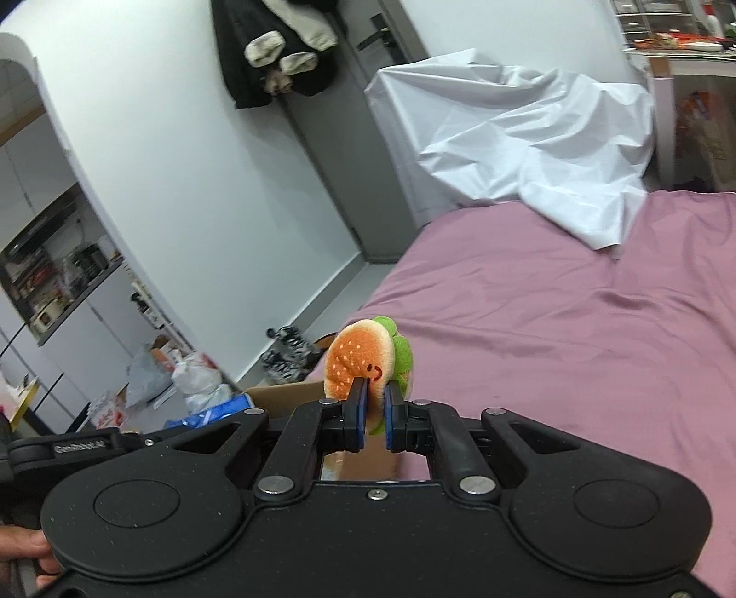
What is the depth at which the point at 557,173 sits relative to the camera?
58.1 cm

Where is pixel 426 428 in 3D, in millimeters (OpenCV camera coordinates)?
(14, 36, 93)

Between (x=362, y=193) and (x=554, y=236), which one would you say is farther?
(x=362, y=193)

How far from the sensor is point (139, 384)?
5.572 feet

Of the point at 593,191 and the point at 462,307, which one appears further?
the point at 593,191

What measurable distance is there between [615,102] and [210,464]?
78.1cm

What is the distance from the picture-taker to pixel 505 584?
0.032 metres

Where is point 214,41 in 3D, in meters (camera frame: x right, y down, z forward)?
(-0.723, -1.169, 1.070)

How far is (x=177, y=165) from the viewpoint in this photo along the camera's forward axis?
1.116 m

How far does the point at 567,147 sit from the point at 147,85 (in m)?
1.460

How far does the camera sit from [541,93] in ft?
2.272

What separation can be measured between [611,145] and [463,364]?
0.554 meters

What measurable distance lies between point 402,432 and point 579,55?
108.1 cm

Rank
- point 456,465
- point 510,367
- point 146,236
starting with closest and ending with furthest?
point 456,465 → point 510,367 → point 146,236

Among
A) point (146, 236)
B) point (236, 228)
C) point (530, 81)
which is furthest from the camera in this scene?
point (236, 228)

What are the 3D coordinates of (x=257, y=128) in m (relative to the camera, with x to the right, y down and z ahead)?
(-0.539, -0.794, 1.350)

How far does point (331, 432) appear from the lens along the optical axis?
9.3 cm

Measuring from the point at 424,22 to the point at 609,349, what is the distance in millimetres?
1112

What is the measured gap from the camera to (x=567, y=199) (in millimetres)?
499

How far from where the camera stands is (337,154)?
1474 mm

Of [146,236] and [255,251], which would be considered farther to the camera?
[255,251]

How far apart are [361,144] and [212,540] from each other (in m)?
1.505

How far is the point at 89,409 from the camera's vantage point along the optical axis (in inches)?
62.92
